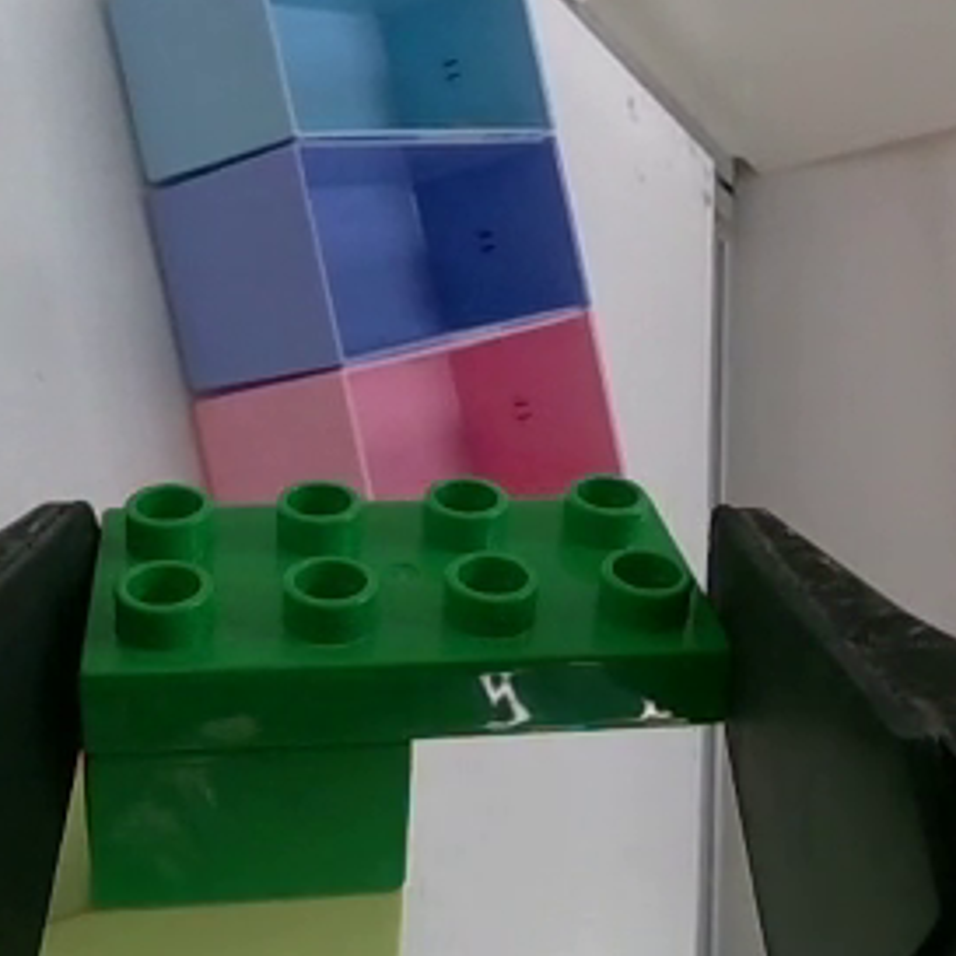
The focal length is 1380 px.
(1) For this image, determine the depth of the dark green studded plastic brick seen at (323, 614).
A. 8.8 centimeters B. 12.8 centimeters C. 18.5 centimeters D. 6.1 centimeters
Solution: B. 12.8 centimeters
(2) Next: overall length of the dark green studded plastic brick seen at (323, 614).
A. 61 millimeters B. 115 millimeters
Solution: A. 61 millimeters
